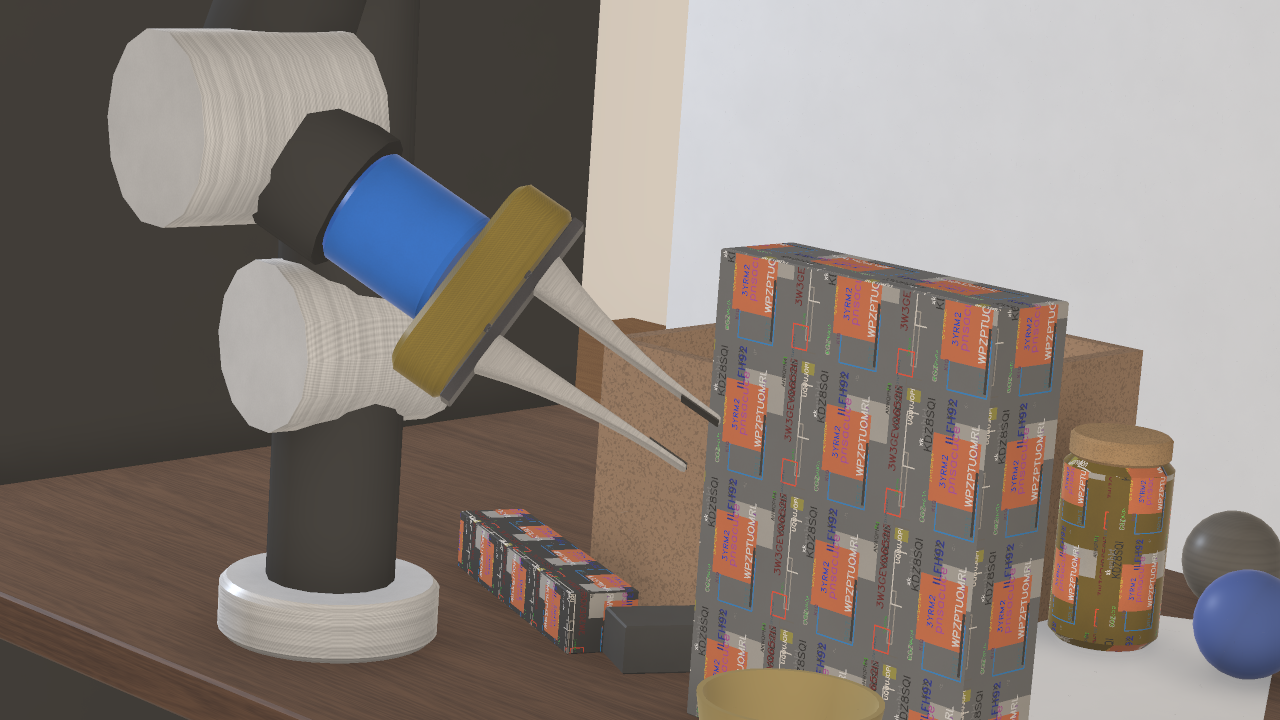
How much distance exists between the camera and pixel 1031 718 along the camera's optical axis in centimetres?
169.1

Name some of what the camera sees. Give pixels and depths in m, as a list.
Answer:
- jar (1112, 537): 1.817 m
- block (649, 638): 1.721 m

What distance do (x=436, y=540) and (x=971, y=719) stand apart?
0.569 meters

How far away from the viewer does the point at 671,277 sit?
2.547 m

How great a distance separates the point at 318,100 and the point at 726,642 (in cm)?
38.5

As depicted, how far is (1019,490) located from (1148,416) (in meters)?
0.733

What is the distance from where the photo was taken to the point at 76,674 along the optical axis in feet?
7.009

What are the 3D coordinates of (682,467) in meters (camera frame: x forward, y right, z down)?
(1.463, 0.021, 0.053)

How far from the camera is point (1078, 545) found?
1.828 meters

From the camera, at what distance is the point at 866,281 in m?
1.531

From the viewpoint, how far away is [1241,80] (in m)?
2.133

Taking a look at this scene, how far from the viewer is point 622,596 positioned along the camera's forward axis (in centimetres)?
175.9

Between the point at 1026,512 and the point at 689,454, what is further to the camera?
the point at 689,454

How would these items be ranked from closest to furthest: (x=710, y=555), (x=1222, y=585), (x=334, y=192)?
(x=334, y=192)
(x=710, y=555)
(x=1222, y=585)

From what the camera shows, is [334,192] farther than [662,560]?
No

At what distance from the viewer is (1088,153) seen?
2232mm

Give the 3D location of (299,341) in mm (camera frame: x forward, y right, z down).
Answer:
(1664, -192, -10)

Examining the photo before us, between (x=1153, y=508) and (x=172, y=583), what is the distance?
612mm
